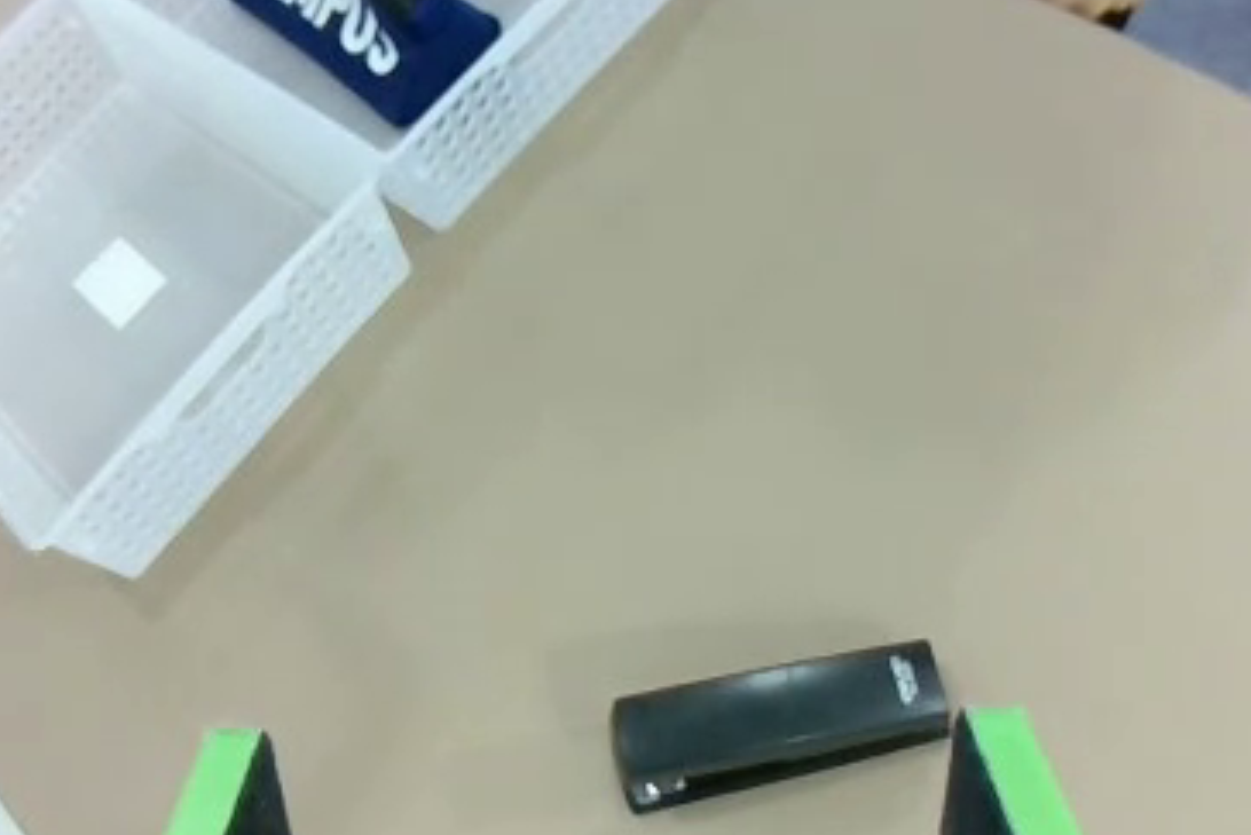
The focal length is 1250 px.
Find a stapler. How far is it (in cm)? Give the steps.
Position in the image: (781, 726)
Edges: (612, 760), (945, 686)
Size in the image = sqrt((945 - 612)^2 + (760 - 686)^2) = 341 px
Physical size ≈ 11.5 cm
Depth = focal length * physical size / size in the image = 1250 * 11.5 / 341 = 42.2 cm
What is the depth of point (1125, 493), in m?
0.449
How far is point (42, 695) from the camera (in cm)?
51.9
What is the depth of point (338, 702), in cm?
48.7
